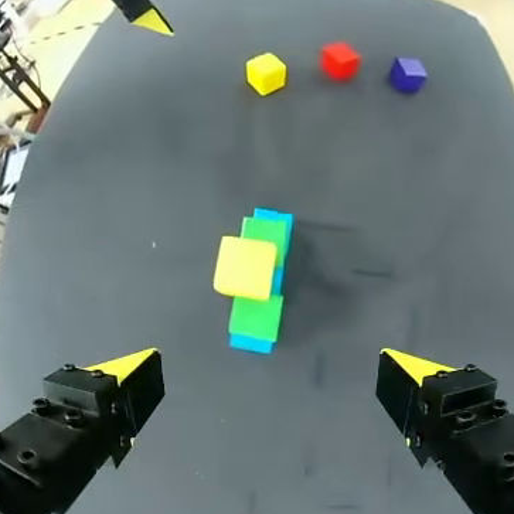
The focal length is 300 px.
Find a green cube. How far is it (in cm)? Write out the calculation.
Pixel: (254, 319)
Endpoints: (231, 311), (280, 319)
Apparent size = sqrt((280 - 231)^2 + (319 - 311)^2) = 50 px
Actual size ≈ 3.1 cm
Distance from the camera = focal length * actual size / apparent size = 300 * 3.1 / 50 = 18.6 cm
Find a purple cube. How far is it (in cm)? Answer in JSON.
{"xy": [408, 74], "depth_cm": 27.0}
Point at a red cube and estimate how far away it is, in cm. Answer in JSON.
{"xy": [339, 57], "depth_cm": 26.9}
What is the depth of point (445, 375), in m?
0.074
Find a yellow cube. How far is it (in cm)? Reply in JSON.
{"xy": [266, 71], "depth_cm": 26.0}
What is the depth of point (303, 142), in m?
0.277
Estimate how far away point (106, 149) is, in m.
0.270
